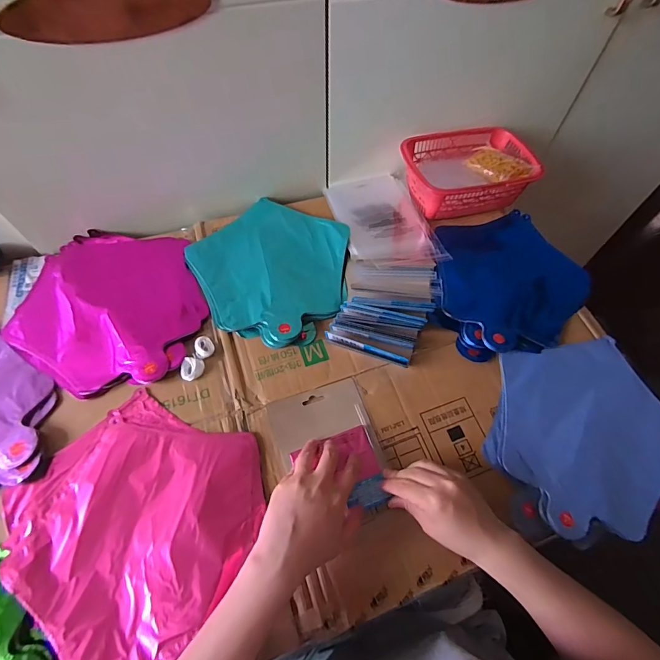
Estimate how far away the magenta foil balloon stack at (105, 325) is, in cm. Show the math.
Edge pixels: (10, 317), (208, 317)
Physical size ≈ 26.6 cm
Size in the image = 208 - 10 = 198 px
Focal length ≈ 390 px
Depth = focal length * physical size / size in the image = 390 * 26.6 / 198 = 52.4 cm
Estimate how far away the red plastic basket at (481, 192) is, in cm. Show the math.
Edge pixels: (407, 185), (539, 161)
Physical size ≈ 22.7 cm
Size in the image = sqrt((539 - 407)^2 + (185 - 161)^2) = 134 px
Depth = focal length * physical size / size in the image = 390 * 22.7 / 134 = 66.1 cm
